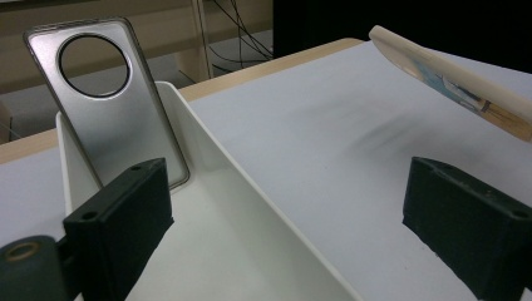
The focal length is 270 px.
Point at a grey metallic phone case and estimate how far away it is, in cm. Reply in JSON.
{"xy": [118, 122], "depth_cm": 24.4}
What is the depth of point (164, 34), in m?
1.528
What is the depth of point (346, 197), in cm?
26.7
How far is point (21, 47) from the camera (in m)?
1.230
